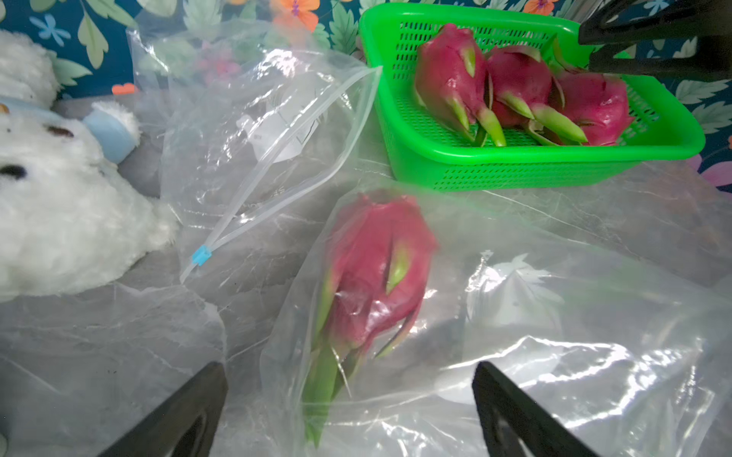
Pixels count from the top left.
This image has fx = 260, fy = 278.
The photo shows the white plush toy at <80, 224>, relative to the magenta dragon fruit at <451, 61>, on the left.
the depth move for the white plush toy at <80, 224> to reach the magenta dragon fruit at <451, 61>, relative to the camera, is farther
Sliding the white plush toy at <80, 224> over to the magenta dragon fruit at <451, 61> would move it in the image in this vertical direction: up.
